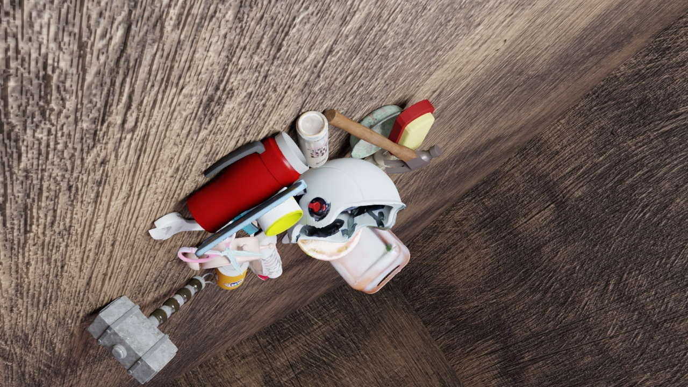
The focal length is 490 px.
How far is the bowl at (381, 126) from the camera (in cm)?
104.5
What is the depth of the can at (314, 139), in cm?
87.5
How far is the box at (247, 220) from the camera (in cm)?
83.3
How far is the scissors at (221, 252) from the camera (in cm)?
98.1
